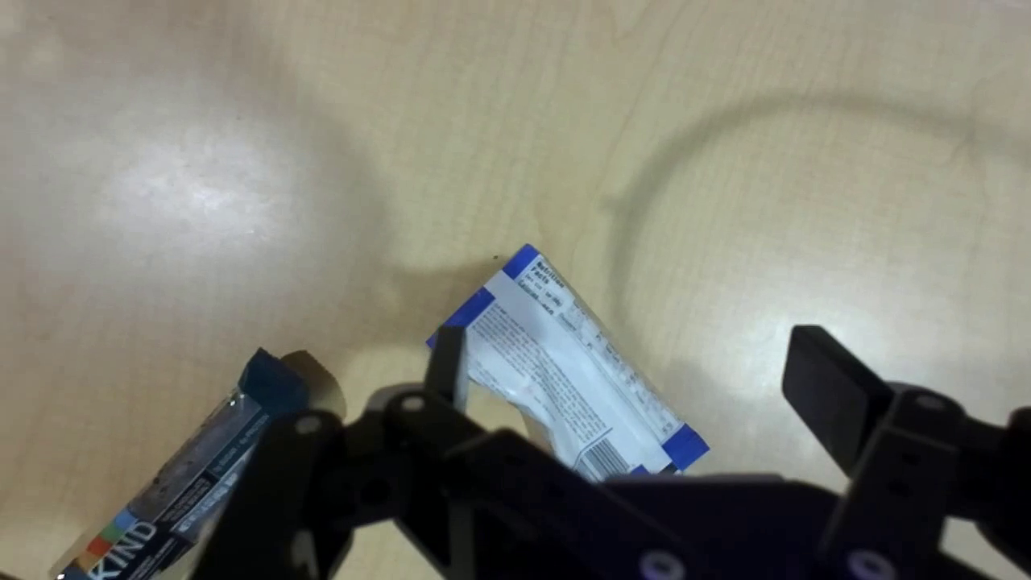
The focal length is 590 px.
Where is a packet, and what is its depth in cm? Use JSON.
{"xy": [564, 363], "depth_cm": 28.4}
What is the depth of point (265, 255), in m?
0.30
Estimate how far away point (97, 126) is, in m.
0.30
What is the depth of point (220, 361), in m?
0.30
